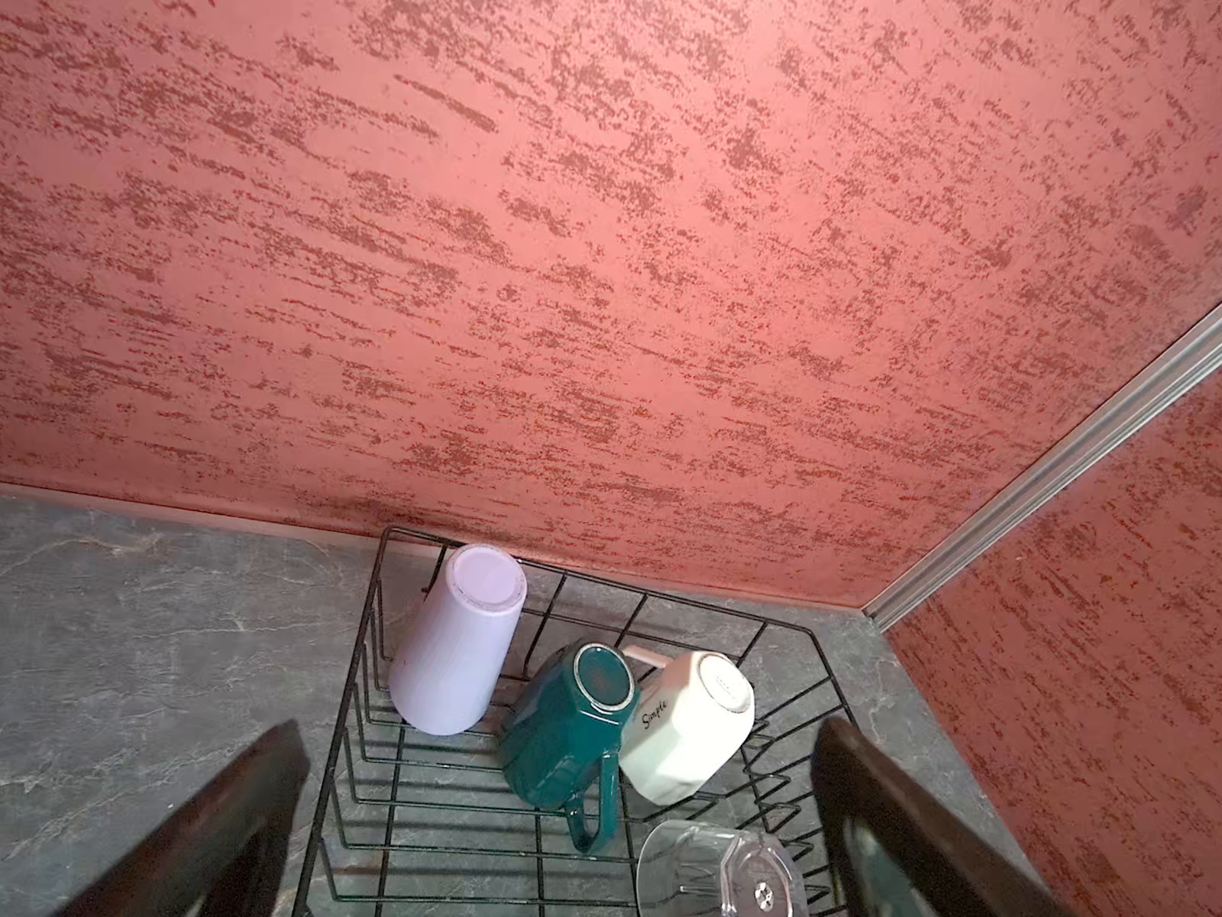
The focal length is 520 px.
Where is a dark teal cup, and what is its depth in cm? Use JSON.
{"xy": [570, 714], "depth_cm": 34.3}
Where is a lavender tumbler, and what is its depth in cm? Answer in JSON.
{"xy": [457, 638], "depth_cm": 34.0}
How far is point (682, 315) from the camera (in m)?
0.446
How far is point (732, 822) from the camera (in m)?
0.479
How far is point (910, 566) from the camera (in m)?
0.807
